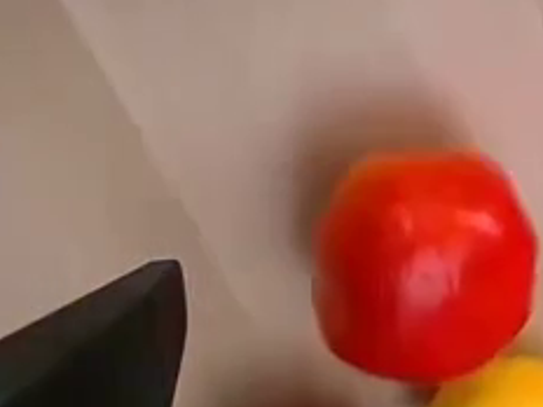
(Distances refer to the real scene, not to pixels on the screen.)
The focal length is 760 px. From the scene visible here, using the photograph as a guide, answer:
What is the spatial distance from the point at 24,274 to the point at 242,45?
0.372ft

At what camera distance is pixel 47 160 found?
26.6 cm

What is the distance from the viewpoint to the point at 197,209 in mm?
277

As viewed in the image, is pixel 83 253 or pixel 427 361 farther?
pixel 83 253

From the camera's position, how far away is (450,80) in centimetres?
26.1

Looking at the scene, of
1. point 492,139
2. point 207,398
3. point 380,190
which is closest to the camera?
point 380,190

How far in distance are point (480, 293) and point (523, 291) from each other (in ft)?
0.056

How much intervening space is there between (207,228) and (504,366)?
0.130m

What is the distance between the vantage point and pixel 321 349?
30.5 cm

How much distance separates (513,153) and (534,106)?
0.019 meters

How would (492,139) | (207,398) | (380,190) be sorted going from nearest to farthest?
(380,190) < (492,139) < (207,398)

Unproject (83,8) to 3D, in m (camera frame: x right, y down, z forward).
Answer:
(-0.058, -0.062, 0.245)

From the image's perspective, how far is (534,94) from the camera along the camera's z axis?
0.265m

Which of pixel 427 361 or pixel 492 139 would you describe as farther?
pixel 492 139

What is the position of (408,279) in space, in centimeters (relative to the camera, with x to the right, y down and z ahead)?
(4.2, 2.3, 22.9)

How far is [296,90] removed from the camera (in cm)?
26.0

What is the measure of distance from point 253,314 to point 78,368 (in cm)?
21.7

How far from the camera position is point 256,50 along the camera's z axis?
0.254 metres

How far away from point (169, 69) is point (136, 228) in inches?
2.34

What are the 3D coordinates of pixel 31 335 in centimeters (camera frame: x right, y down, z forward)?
(-2.5, 1.4, 8.5)

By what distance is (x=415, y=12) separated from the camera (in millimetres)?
251

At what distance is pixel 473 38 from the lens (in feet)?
0.837

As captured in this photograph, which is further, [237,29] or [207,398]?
[207,398]
